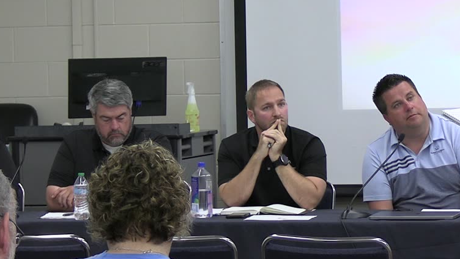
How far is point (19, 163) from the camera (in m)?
7.902
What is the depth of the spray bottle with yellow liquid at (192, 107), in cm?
924.2
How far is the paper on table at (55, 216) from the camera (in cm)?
621.5
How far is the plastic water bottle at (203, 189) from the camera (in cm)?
615.6
